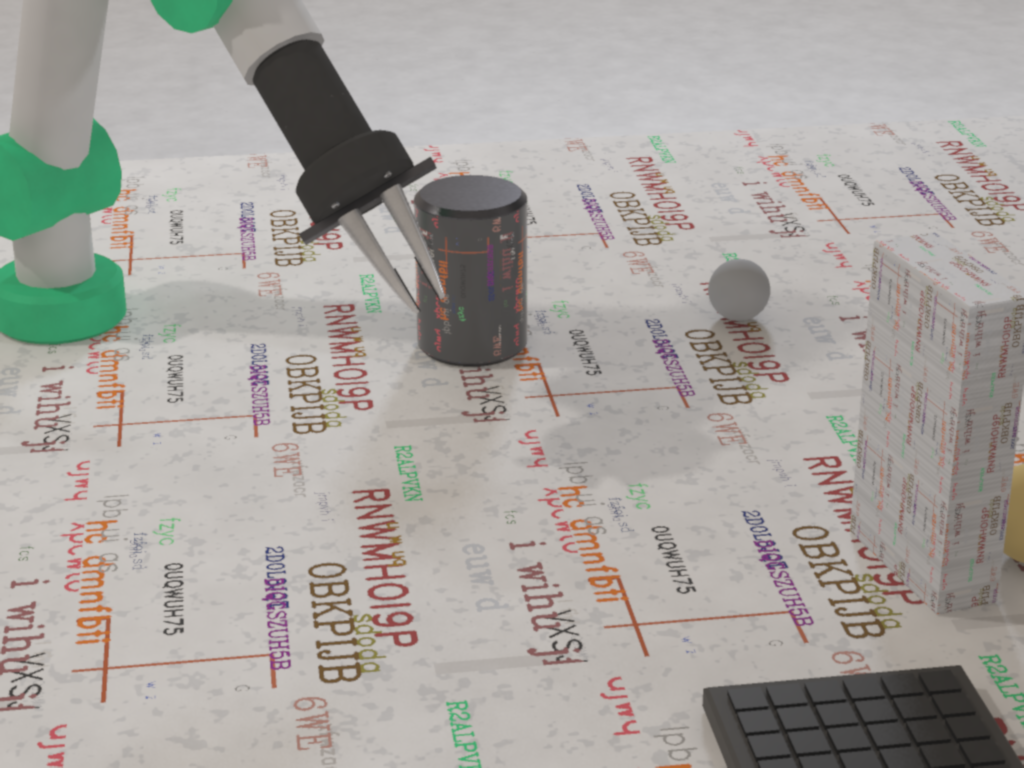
What distance separates the box seen at (x=938, y=419) from the camera in m?
Answer:
I'd say 1.01 m.
What's the distance from my viewpoint to the can seen at (x=473, y=270) in m?
Answer:
The can seen at (x=473, y=270) sits about 1.29 m away.
For pixel (x=657, y=130) and pixel (x=221, y=29), how much farther from the camera is the first in m?
Answer:
Looks like 2.53 m.
Is the ball seen at (x=739, y=289) more than 2.9 m from where the picture was taken?
Answer:
nope
